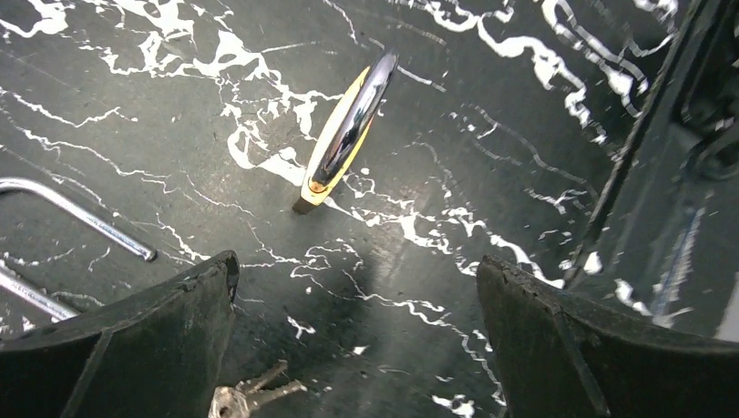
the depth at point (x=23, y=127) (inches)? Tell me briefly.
From the lens, point (x=23, y=127) is about 7.1 in away.

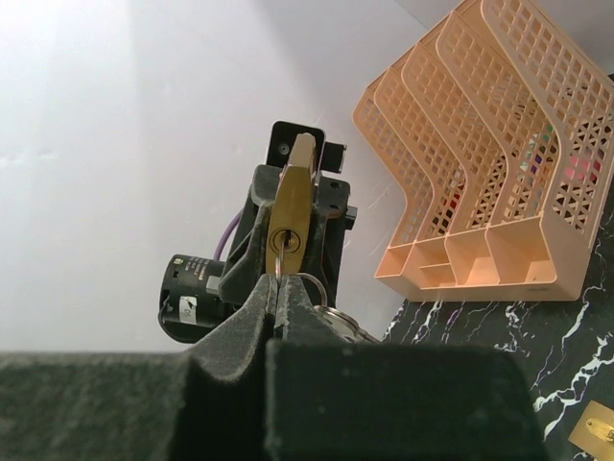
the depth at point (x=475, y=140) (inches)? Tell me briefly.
From the lens, point (x=475, y=140) is about 27.3 in away.

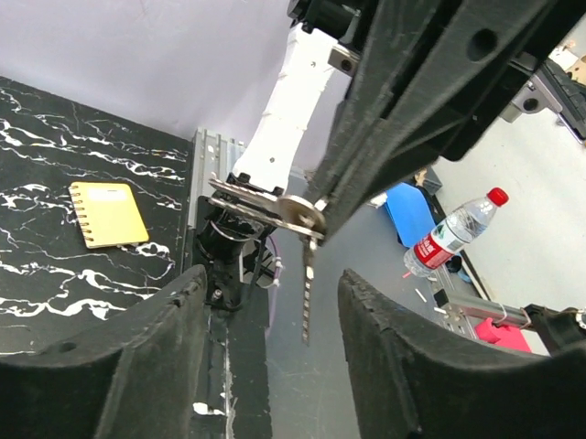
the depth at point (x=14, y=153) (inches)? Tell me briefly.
From the lens, point (x=14, y=153) is about 20.5 in away.

